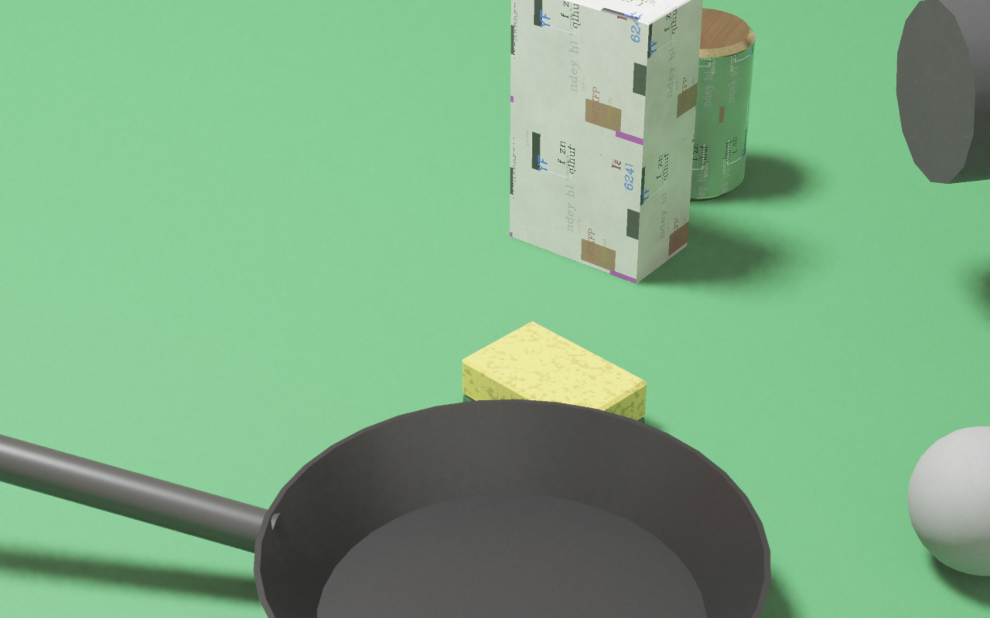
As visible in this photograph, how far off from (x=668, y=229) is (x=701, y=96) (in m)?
0.096

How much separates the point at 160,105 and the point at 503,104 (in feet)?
0.817

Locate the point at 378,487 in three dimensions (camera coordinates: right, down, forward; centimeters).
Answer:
(-5.9, 9.1, 96.0)

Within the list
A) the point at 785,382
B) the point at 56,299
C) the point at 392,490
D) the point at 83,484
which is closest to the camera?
the point at 83,484

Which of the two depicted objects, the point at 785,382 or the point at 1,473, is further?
the point at 785,382

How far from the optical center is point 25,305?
1.145 metres

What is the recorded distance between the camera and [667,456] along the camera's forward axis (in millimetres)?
954

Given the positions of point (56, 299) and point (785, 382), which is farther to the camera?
point (56, 299)

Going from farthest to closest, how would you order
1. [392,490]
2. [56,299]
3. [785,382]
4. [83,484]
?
[56,299] → [785,382] → [392,490] → [83,484]

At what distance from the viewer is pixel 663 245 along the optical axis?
3.865 feet

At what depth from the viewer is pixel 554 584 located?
0.922 meters

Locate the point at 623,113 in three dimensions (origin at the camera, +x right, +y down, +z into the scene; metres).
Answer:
(0.075, -0.115, 1.113)

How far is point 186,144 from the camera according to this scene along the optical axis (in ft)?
4.345

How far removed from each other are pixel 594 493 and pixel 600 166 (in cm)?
24.8

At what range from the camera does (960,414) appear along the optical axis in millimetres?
1050

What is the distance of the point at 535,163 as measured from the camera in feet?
3.851

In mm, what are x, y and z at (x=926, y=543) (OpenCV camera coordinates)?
(209, 114, 919)

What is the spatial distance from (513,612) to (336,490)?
0.364ft

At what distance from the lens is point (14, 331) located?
112.0cm

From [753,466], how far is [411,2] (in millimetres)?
657

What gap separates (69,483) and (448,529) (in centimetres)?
19.0

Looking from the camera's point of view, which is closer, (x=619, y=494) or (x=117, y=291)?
(x=619, y=494)

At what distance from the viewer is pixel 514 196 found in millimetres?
1197
